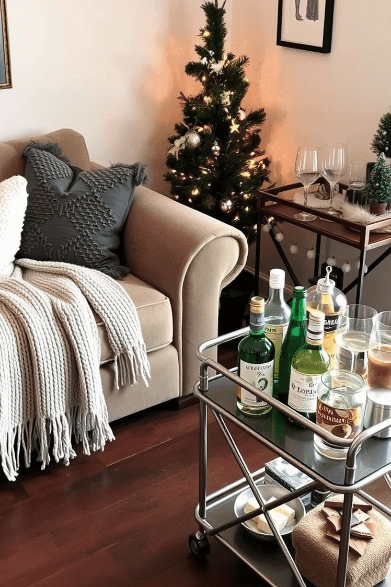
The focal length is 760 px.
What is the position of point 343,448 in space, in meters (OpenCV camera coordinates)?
(0.31, 0.32, 1.58)

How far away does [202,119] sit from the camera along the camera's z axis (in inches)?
122

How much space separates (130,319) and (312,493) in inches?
30.4

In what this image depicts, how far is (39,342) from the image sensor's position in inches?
88.2

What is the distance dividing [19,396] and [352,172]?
145 centimetres

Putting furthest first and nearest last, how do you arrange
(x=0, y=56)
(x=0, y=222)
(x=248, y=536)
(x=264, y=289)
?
1. (x=264, y=289)
2. (x=0, y=56)
3. (x=0, y=222)
4. (x=248, y=536)

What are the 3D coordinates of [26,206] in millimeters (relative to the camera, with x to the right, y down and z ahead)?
(-584, -303, 2619)

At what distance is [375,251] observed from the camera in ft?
9.78

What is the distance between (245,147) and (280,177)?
0.32 meters

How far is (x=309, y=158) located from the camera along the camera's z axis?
274 centimetres

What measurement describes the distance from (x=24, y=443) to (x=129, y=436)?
0.40m

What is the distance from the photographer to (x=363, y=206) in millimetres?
2669

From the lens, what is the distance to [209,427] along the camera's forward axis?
2649 mm

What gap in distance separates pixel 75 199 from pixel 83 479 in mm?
944

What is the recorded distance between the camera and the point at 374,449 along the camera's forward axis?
5.50 feet

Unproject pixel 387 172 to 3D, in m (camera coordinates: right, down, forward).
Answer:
(0.65, -0.41, 2.58)

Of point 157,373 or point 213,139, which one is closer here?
point 157,373

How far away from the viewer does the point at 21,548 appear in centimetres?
212

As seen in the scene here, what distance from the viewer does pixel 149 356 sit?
8.40 ft

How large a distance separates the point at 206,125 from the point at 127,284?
89cm

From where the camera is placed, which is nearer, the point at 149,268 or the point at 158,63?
the point at 149,268

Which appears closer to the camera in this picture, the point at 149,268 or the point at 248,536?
the point at 248,536

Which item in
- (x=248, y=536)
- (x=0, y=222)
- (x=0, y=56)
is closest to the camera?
(x=248, y=536)
